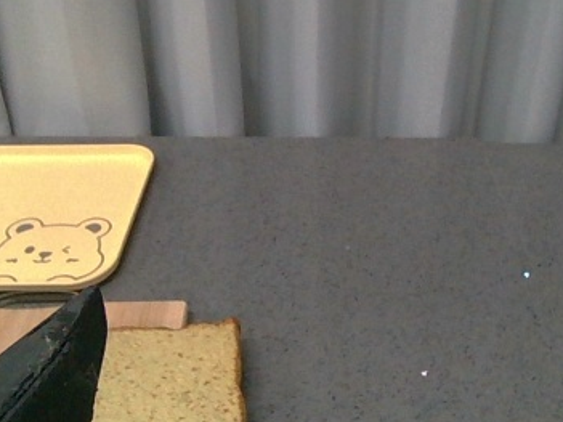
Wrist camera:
The distance from the camera to point (166, 40) is 71.4 centimetres.
The distance between the lens and point (481, 79) is 74.4 centimetres.
In the comparison between point (547, 417) and point (180, 291), the closer to the camera is point (547, 417).
The real-world distance between point (180, 291) and point (316, 228) is approximately 14.2 centimetres.
The direct distance between point (388, 186) and point (481, 79) works out to 20.3 centimetres.
The estimated depth of point (316, 228) from the camera is 60.1 centimetres.
